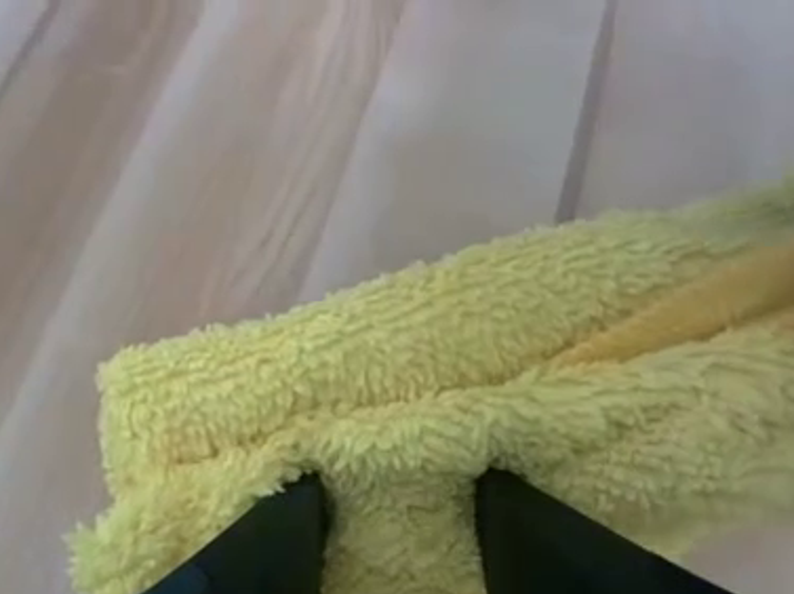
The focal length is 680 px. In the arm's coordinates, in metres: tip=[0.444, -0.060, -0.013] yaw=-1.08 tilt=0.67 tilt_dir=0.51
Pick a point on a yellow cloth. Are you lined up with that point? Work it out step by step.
Yellow cloth: at (712, 359)
Spot straight below the gripper: (391, 503)
Offset right in the picture ~ 0.050 m
Offset up in the picture ~ 0.021 m
Picture right, in the arm's axes = (cos(yaw), sin(yaw)) = (cos(-1.08), sin(-1.08)) = (0.471, -0.882)
Picture up, in the arm's axes = (-sin(yaw), cos(yaw)) = (0.882, 0.471)
Move = offset right * picture right + offset up * picture up = 0.050 * (0.471, -0.882) + 0.021 * (0.882, 0.471) = (0.042, -0.034) m
Goal = tip + move = (0.444, -0.060) + (0.042, -0.034) = (0.486, -0.094) m
Distance to move = sqrt(0.042**2 + (-0.034)**2) = 0.054 m
Lined up (within 0.02 m)? 0.054 >= 0.02, so no
